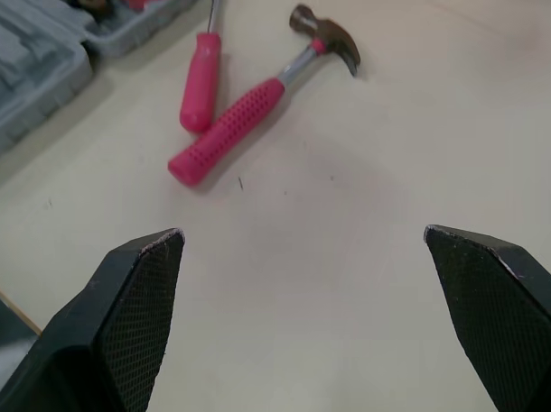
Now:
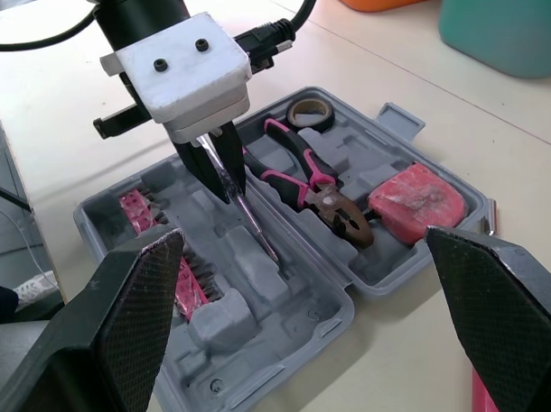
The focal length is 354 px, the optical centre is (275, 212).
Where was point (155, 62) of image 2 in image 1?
out of view
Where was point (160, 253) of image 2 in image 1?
on the gripper
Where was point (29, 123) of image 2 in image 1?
out of view
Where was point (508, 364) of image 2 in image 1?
on the gripper
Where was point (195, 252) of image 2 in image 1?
out of view
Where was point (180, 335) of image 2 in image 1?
out of view
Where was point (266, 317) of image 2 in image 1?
[16, 83]
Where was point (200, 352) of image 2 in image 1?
out of view
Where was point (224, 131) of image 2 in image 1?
out of view
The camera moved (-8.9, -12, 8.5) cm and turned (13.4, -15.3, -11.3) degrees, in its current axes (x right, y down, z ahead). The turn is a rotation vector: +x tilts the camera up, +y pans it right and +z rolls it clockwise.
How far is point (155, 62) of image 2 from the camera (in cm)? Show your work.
Match in image 1: out of view, so can't triangulate
Estimated depth ≈ 14.6 cm
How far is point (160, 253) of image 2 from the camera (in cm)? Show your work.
Match in image 1: it moves with the camera, so can't triangulate
Estimated depth ≈ 8.3 cm
